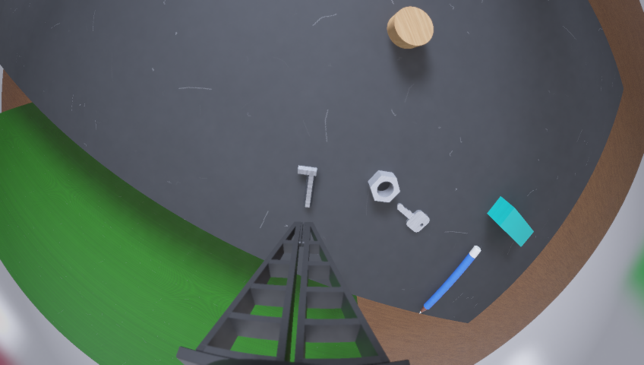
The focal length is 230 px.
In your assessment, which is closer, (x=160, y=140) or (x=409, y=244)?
(x=160, y=140)

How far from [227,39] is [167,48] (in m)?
0.067

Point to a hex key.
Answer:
(308,184)

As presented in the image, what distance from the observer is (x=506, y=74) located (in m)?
0.172

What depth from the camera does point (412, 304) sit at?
306 millimetres

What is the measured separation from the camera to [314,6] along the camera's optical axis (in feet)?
0.517

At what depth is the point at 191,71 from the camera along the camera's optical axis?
0.178 metres

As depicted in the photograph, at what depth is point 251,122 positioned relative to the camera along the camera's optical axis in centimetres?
19.9

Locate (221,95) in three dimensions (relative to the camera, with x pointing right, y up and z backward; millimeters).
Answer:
(-91, 79, -189)

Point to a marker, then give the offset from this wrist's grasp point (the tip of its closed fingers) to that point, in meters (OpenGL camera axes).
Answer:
(452, 278), offset (0.195, -0.104, -0.106)

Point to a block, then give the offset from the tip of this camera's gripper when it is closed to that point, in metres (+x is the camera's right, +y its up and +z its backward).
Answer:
[510,220], offset (0.235, -0.015, -0.044)

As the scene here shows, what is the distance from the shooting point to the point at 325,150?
21.0 cm

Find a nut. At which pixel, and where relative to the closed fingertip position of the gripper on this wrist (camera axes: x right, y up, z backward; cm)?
(386, 192), offset (7.6, 2.0, -5.4)

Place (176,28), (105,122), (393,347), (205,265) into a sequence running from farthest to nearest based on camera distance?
1. (393,347)
2. (205,265)
3. (105,122)
4. (176,28)

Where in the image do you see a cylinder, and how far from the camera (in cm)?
[410,27], 14.5 cm

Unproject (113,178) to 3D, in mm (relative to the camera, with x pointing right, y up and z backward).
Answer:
(-730, 15, -590)

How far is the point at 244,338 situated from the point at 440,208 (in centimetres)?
52.8

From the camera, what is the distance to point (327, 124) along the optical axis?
201mm

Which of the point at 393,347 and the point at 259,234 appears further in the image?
the point at 393,347

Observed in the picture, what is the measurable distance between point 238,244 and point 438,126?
0.251m

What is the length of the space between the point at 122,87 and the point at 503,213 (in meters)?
0.458

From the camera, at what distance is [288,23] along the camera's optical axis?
164 mm
